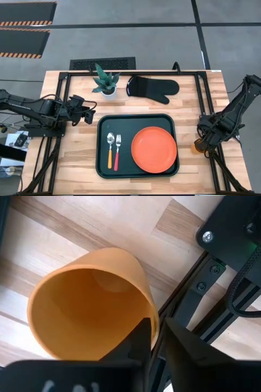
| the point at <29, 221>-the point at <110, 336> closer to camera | the point at <110, 336> |
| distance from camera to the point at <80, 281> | 16 centimeters |
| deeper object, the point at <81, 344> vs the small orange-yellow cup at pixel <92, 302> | the small orange-yellow cup at pixel <92, 302> |
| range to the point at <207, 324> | 22 centimeters |
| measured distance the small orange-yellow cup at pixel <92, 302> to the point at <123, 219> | 9 centimeters |
